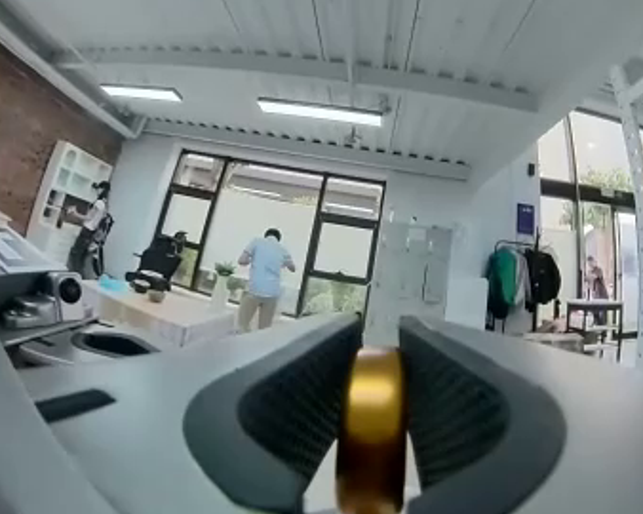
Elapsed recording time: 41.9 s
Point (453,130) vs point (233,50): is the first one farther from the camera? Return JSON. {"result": true}
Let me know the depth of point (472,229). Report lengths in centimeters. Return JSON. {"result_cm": 323}
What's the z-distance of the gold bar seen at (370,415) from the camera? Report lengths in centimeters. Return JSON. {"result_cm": 10}
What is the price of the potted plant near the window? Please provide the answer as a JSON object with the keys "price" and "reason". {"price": null, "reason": "The price of the plant cannot be determined from the photo."}
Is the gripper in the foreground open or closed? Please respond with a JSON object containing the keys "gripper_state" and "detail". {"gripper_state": "partly closed", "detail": "The jaws are brought together around an object, which keeps them from closing fully."}
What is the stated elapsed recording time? 41.9 s
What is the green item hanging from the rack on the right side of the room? A garment
